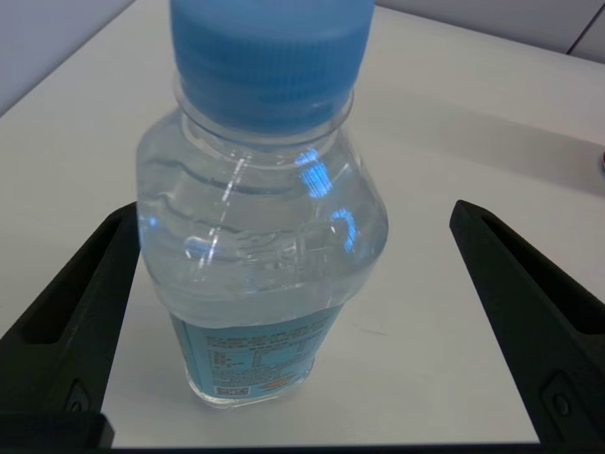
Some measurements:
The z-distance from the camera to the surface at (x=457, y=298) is 0.23 meters.
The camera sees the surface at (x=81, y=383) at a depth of 0.07 meters.
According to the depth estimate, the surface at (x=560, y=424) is 0.08 meters from the camera.
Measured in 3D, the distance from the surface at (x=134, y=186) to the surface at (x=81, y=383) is 0.19 meters.
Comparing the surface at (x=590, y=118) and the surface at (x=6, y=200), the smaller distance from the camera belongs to the surface at (x=6, y=200).
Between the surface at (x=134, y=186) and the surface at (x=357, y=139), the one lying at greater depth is the surface at (x=357, y=139).
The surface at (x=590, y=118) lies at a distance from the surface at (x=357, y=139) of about 0.21 meters.
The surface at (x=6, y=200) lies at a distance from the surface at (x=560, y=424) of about 0.27 meters.
